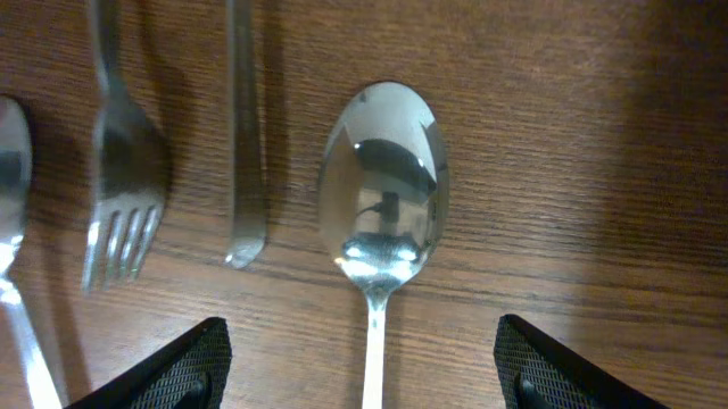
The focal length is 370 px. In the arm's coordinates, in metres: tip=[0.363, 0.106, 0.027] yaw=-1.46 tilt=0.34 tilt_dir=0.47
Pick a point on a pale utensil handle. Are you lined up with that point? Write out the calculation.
Pale utensil handle: at (29, 350)
Where the gripper would land: (372, 298)
Gap right in the image ≈ -0.143 m
Gap up in the image ≈ -0.035 m
Image right, in the arm's axes = (cos(yaw), sin(yaw)) = (cos(-1.46), sin(-1.46)) = (0.111, -0.994)
Image up, in the arm's axes = (-sin(yaw), cos(yaw)) = (0.994, 0.111)
Move = gap right · image right + gap up · image up = -0.143 · (0.111, -0.994) + (-0.035) · (0.994, 0.111) = (-0.051, 0.138) m
Goal = tip + move = (0.363, 0.106) + (-0.051, 0.138) = (0.312, 0.244) m
Distance to move = √((-0.051)² + 0.138²) = 0.147 m
Lined up (within 0.02 m)? 0.147 ≥ 0.02, so no
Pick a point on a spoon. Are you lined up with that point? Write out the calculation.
Spoon: at (382, 177)
Where the gripper would land: (372, 298)
Gap right in the image ≈ 0.002 m
Gap up in the image ≈ 0.039 m
Image right, in the arm's axes = (cos(yaw), sin(yaw)) = (cos(-1.46), sin(-1.46)) = (0.111, -0.994)
Image up, in the arm's axes = (-sin(yaw), cos(yaw)) = (0.994, 0.111)
Move = gap right · image right + gap up · image up = 0.002 · (0.111, -0.994) + 0.039 · (0.994, 0.111) = (0.039, 0.002) m
Goal = tip + move = (0.363, 0.106) + (0.039, 0.002) = (0.402, 0.108) m
Distance to move = √(0.039² + 0.002²) = 0.039 m
Lined up (within 0.02 m)? 0.039 ≥ 0.02, so no
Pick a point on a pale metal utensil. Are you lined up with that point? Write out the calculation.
Pale metal utensil: at (16, 153)
Where the gripper would land: (372, 298)
Gap right in the image ≈ -0.130 m
Gap up in the image ≈ 0.046 m
Image right, in the arm's axes = (cos(yaw), sin(yaw)) = (cos(-1.46), sin(-1.46)) = (0.111, -0.994)
Image up, in the arm's axes = (-sin(yaw), cos(yaw)) = (0.994, 0.111)
Move = gap right · image right + gap up · image up = -0.130 · (0.111, -0.994) + 0.046 · (0.994, 0.111) = (0.031, 0.134) m
Goal = tip + move = (0.363, 0.106) + (0.031, 0.134) = (0.394, 0.240) m
Distance to move = √(0.031² + 0.134²) = 0.138 m
Lined up (within 0.02 m)? 0.138 ≥ 0.02, so no
